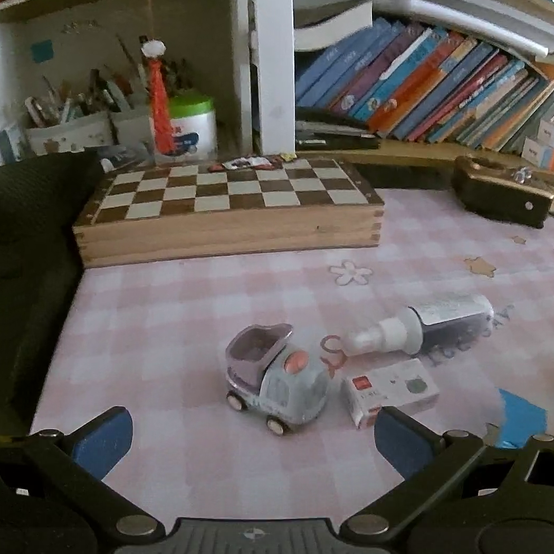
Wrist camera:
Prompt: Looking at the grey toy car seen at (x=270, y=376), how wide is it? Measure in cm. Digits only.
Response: 6.3

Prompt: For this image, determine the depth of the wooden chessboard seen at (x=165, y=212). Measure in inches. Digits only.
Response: 13.0

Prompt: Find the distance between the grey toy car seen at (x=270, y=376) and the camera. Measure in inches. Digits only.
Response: 8.2

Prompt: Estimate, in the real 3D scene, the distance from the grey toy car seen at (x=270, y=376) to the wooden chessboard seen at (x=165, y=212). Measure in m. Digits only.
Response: 0.194

